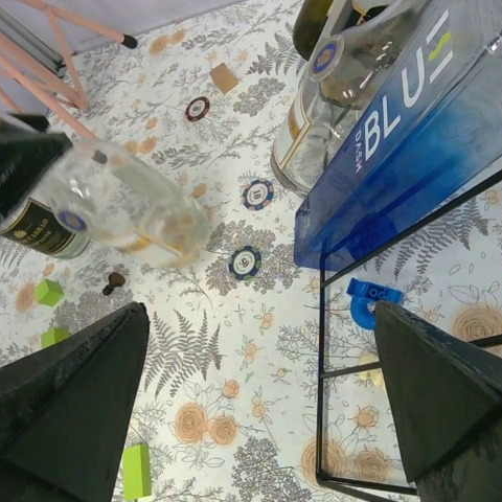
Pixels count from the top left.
If we only count the gripper's forward direction, how far is the bottle near x=118, y=203 from the fingertips? (in cm) Reply in plain English.

The bottle near x=118, y=203 lies ahead of the gripper tips, along the gripper axis, by 22.3 cm.

In image terms, is the bottle near x=118, y=203 left of the end effector? Write 1 for yes and 0 for no.

1

